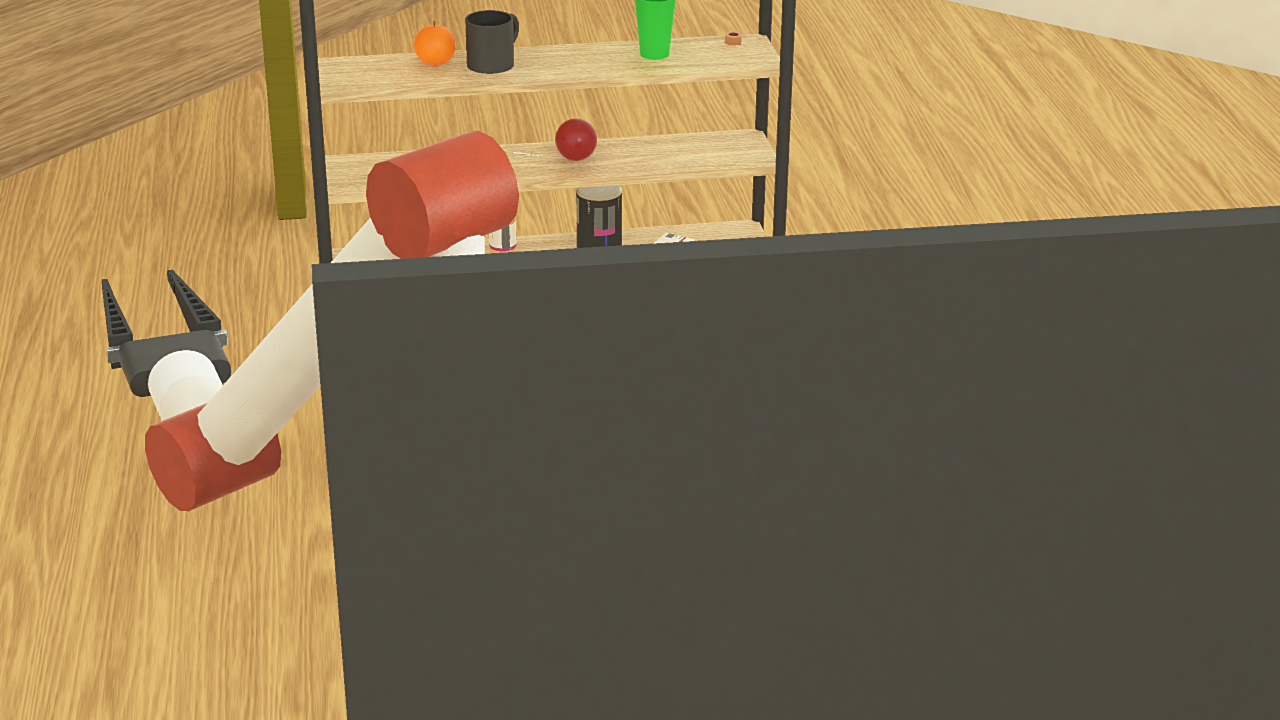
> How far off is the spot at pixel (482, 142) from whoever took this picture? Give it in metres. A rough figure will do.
1.5 m
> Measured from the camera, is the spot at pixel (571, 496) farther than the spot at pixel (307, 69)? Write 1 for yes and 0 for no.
0
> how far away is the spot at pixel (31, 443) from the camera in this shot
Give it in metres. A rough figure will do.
3.5 m
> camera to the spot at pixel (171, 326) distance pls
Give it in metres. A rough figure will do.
3.9 m
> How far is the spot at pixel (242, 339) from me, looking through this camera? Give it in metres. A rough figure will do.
3.9 m
